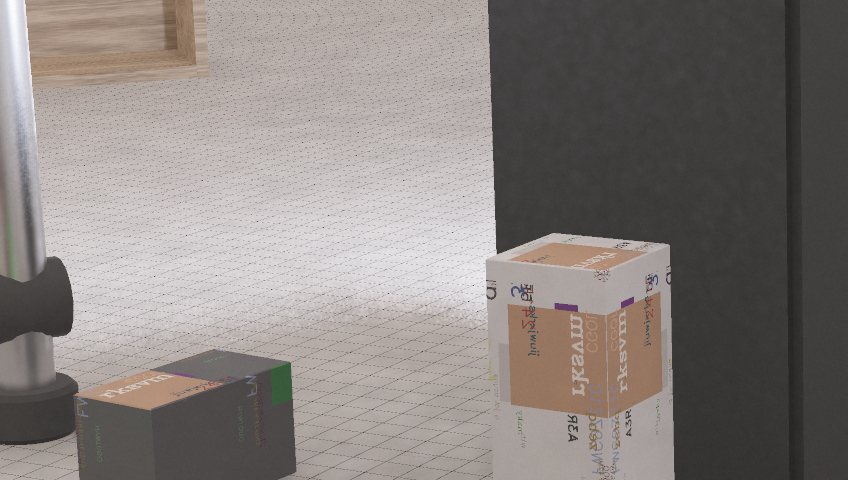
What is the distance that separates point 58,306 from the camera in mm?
1769

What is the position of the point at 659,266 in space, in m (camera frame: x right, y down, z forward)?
(0.126, 0.014, 1.390)

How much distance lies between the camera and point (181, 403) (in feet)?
5.223

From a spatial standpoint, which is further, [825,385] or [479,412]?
[479,412]

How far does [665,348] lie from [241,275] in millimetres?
902

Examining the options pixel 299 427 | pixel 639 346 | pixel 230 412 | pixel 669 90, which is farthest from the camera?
pixel 299 427

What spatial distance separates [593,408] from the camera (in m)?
1.362

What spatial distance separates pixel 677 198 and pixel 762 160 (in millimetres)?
92

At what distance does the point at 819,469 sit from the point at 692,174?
7.25 inches

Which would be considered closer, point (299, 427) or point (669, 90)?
point (669, 90)

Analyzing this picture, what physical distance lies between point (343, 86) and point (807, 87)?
1.931 meters

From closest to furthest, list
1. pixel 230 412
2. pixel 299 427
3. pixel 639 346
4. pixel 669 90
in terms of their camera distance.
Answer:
pixel 639 346, pixel 669 90, pixel 230 412, pixel 299 427

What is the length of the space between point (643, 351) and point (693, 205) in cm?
14.0

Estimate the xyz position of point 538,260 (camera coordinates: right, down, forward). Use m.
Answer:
(0.061, 0.011, 1.371)

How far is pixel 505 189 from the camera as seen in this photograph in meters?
1.685

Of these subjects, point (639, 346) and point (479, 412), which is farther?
point (479, 412)

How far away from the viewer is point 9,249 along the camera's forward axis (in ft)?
5.765

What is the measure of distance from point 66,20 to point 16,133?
1.819m

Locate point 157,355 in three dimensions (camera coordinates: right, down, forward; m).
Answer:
(-0.206, 0.089, 1.997)

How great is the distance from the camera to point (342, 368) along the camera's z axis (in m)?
1.938

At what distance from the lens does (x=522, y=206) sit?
166.9 centimetres

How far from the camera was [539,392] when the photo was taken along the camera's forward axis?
137.9 centimetres

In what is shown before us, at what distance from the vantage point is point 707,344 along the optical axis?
149.9cm
